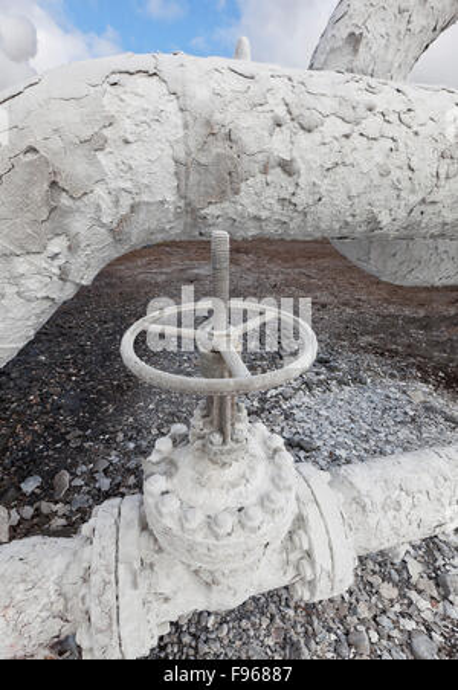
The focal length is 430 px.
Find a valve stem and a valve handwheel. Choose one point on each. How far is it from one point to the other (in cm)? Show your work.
Valve stem: pixel (222, 324), depth ≈ 89.2 cm
Valve handwheel: pixel (220, 342), depth ≈ 87.0 cm
Offset in the image plane ≈ 3.9 cm
Depth offset = 89.2 - 87.0 = 2.2 cm
Distance = sqrt(offset in the image plane^2 + depth offset^2) = sqrt(3.9^2 + 2.2^2) = 4.5 cm
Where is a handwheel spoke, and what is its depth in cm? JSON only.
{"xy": [173, 332], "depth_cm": 90.6}
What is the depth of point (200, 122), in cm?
123.7
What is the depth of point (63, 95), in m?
1.13
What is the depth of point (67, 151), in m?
1.12
